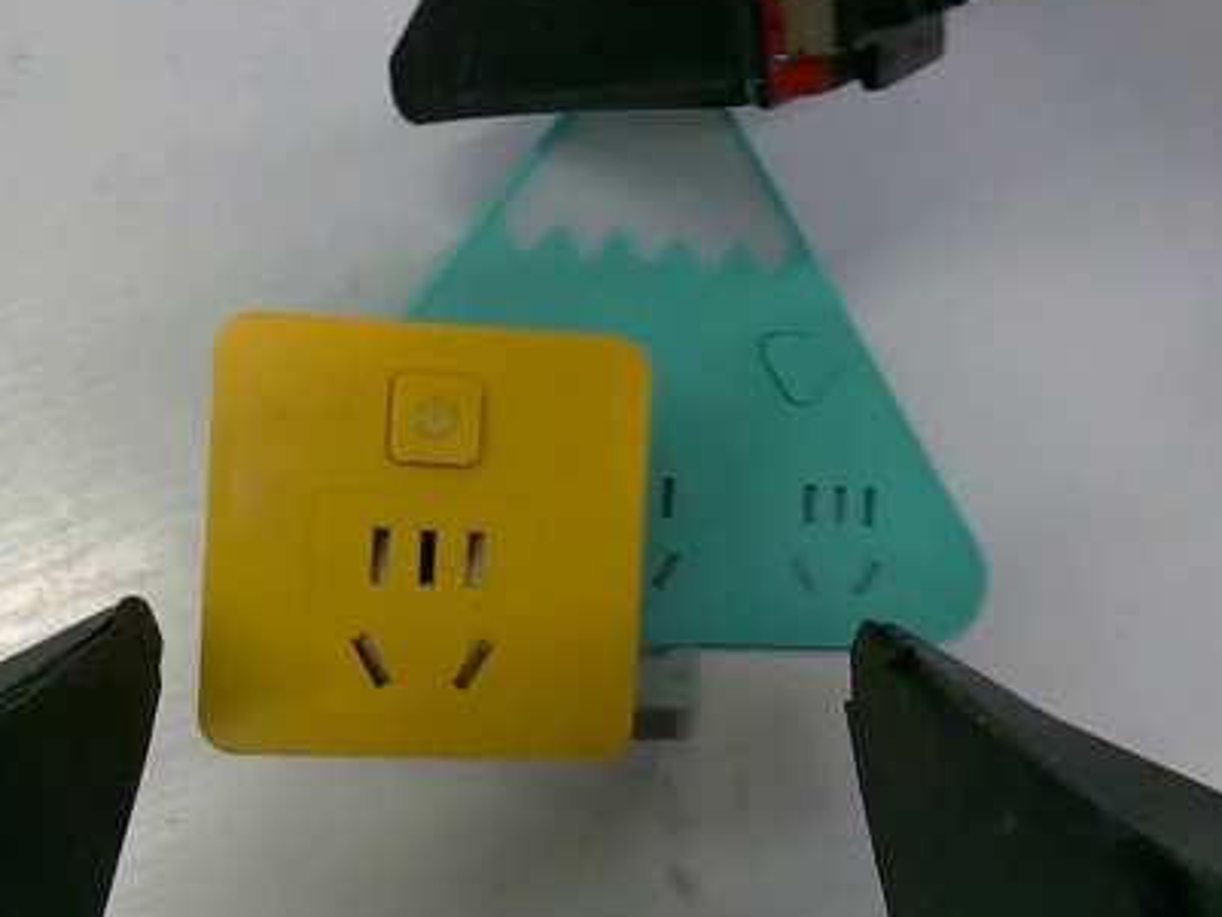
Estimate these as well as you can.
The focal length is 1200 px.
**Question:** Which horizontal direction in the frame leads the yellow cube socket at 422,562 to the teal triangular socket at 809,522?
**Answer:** right

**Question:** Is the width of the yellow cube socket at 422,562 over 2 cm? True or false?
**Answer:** true

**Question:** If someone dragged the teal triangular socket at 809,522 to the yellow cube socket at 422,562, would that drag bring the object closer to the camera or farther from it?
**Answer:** closer

